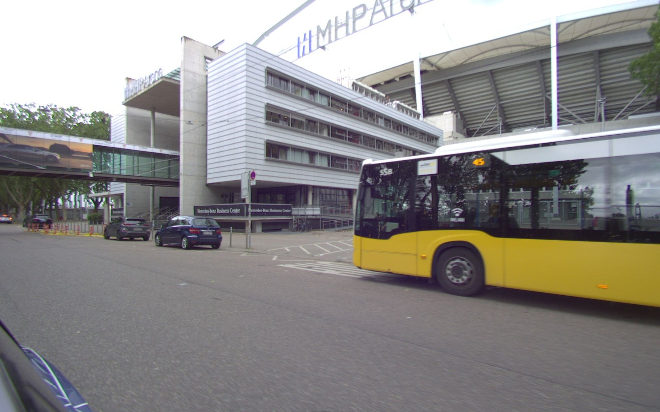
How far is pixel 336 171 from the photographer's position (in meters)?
34.8

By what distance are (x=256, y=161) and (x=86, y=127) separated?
2269 inches

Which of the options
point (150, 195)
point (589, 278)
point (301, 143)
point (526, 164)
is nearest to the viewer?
point (589, 278)

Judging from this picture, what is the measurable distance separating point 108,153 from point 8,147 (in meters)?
8.94

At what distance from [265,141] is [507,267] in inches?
946

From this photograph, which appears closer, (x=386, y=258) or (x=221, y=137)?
(x=386, y=258)

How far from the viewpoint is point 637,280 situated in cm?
496

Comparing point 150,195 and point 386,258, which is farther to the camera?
point 150,195

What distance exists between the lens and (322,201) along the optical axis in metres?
35.1

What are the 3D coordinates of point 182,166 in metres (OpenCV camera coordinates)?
(-12.95, -3.45, 31.22)

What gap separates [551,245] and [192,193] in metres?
30.8

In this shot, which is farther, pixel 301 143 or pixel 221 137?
pixel 301 143

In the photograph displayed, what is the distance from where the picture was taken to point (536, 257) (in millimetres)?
5808

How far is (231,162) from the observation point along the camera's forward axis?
2783 cm

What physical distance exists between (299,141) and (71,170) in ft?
64.6

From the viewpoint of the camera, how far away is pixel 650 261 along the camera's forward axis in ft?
15.9

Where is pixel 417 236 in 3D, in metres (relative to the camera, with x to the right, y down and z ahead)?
(1.97, 0.65, 7.29)

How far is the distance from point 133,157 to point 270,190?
49.0 ft

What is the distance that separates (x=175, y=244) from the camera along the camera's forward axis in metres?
16.4

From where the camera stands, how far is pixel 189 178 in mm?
31618

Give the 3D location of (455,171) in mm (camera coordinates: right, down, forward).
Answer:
(2582, -630, 6753)

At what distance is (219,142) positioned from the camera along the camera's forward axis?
2905 centimetres

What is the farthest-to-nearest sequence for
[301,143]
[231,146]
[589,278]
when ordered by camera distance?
[301,143]
[231,146]
[589,278]
